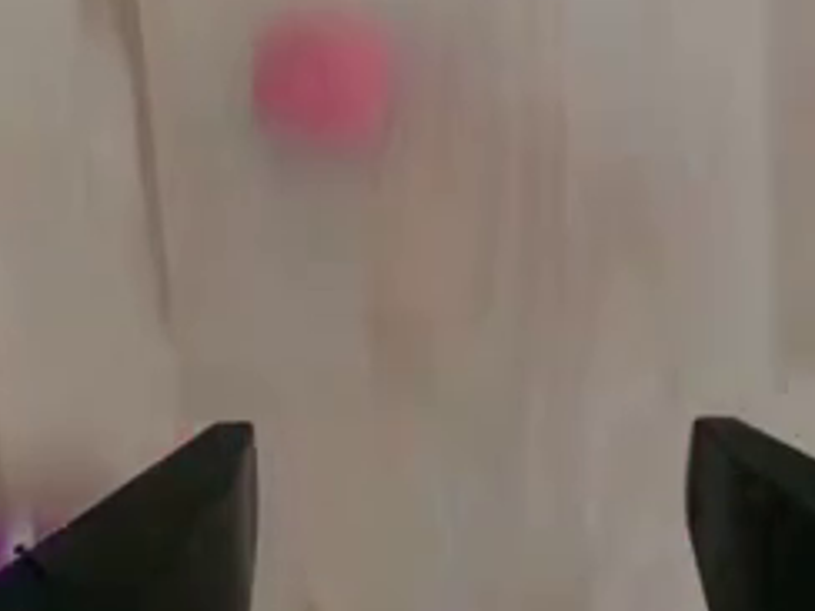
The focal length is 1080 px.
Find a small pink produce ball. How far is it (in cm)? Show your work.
Location: (329, 58)
Opposite edges: (255, 81), (392, 81)
Span in pixels = 392 − 255 = 137 px
Real span ≈ 3.1 cm
Distance = focal length × real span / span in pixels = 1080 × 3.1 / 137 = 24.4 cm
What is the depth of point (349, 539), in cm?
26.1
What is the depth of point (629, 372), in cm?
25.0
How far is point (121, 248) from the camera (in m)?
0.26
